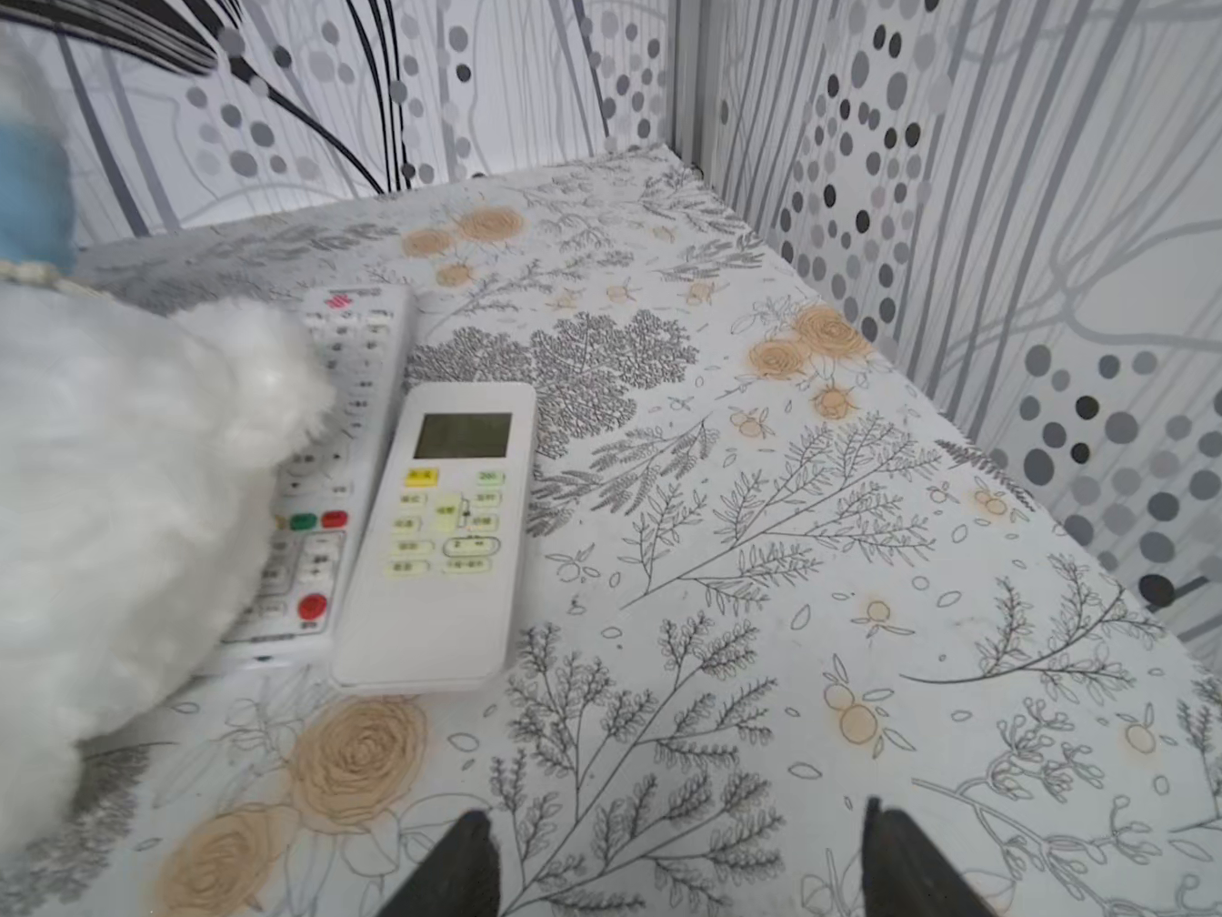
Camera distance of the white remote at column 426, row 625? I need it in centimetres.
19.6

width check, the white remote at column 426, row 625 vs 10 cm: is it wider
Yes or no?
No

